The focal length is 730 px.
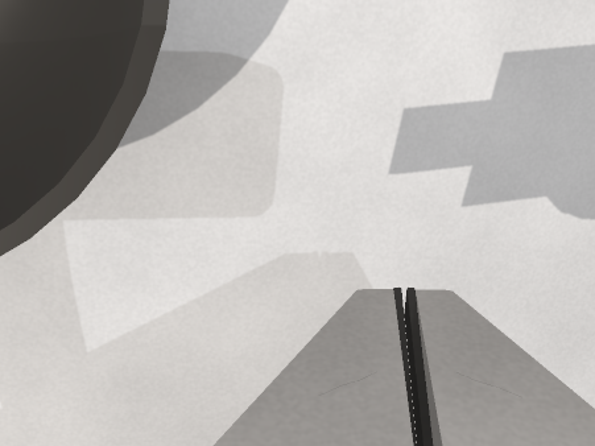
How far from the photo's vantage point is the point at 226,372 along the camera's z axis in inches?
5.64

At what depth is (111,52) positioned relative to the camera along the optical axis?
0.10 metres

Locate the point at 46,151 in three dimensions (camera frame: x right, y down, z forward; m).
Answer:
(-0.034, -0.010, 0.102)

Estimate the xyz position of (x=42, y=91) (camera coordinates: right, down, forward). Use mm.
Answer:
(-36, -19, 105)

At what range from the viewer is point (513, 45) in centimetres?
12.7

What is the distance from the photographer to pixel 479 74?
0.13m

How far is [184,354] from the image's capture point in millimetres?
140

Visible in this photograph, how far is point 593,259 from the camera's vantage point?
0.15 meters

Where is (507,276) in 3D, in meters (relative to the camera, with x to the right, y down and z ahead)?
(0.042, 0.011, 0.145)

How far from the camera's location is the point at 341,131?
0.420ft

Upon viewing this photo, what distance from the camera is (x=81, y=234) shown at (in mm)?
128

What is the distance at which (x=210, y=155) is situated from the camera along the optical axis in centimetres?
12.6
